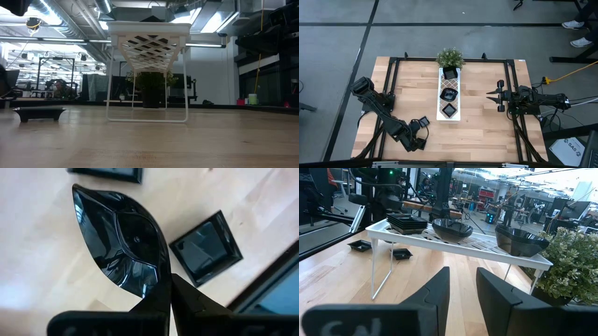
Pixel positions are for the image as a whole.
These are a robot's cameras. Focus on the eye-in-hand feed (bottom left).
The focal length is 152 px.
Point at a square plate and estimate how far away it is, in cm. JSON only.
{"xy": [205, 247], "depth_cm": 16.9}
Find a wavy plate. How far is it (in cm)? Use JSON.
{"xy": [124, 242], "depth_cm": 11.9}
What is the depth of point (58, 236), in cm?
15.3
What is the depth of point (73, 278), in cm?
16.8
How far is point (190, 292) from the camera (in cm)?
7.4
